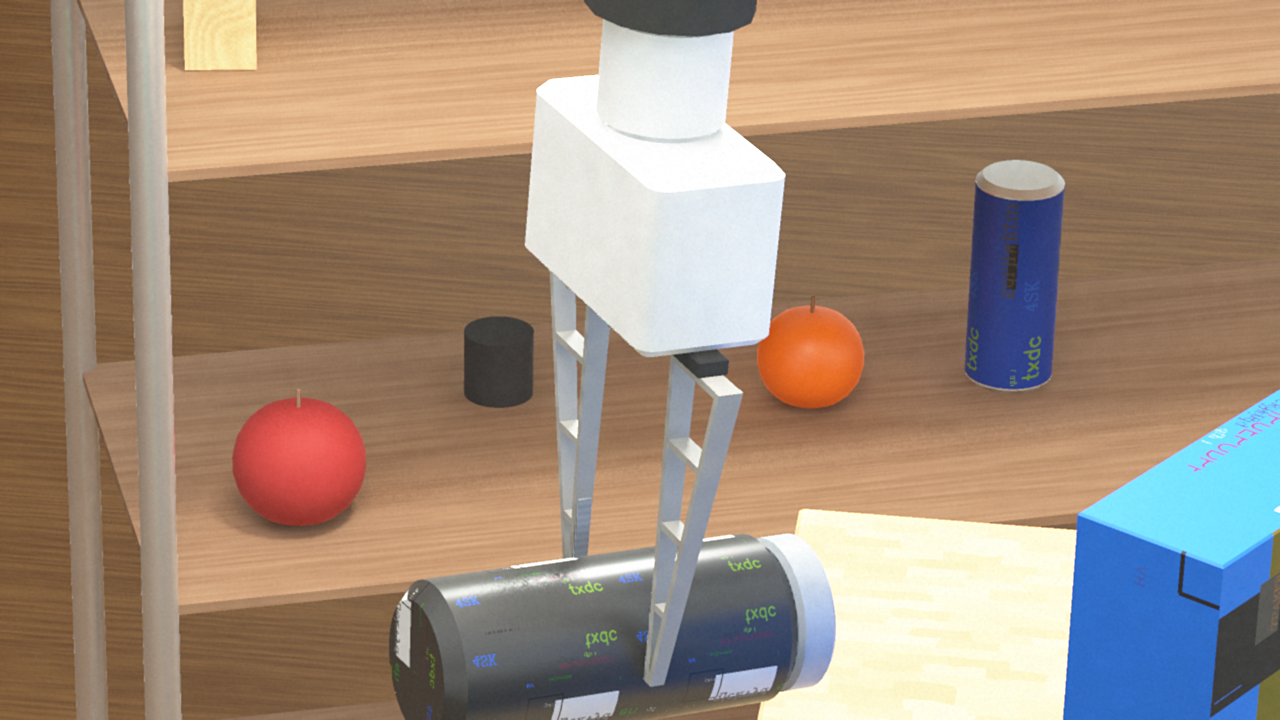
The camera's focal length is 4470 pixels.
Prompt: Is the camera more than 3 feet away from the jar near <599, 635>?
Response: Yes.

Prompt: Does the spot at pixel <170, 35> appear closer to the camera than the spot at pixel <206, 704> in this picture?
Response: Yes.

Prompt: Compare the depth of the spot at pixel <734, 44> and the spot at pixel <1257, 497>. Which is farther?
Response: The spot at pixel <734, 44>.

Prompt: How far away does the spot at pixel <669, 279> sit from the point where this was shot?
Response: 4.8 feet.

Prompt: What's the 3D distance the spot at pixel <734, 44> to the jar near <599, 635>?
Response: 3.3 feet.

